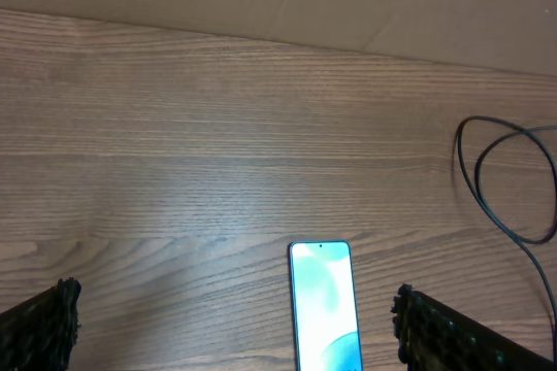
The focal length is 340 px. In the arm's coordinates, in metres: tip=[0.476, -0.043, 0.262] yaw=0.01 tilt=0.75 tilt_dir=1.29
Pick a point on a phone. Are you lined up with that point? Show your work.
Phone: pixel (325, 312)
Where the gripper would land if it went straight down: (170, 282)
Offset right in the picture: about 0.170 m
Offset up in the picture: about -0.032 m
Picture right, in the arm's axes = (cos(yaw), sin(yaw)) = (cos(0.01), sin(0.01)) = (1.000, 0.010)
Picture up, in the arm's axes = (-sin(yaw), cos(yaw)) = (-0.010, 1.000)
Move = offset right * picture right + offset up * picture up = 0.170 * (1.000, 0.010) + (-0.032) * (-0.010, 1.000) = (0.170, -0.030) m
Target = tip + move = (0.476, -0.043) + (0.170, -0.030) = (0.646, -0.073) m
Distance to move = sqrt(0.170^2 + (-0.030)^2) = 0.173 m
Lined up (within 0.02 m)? 0.173 >= 0.02, so no
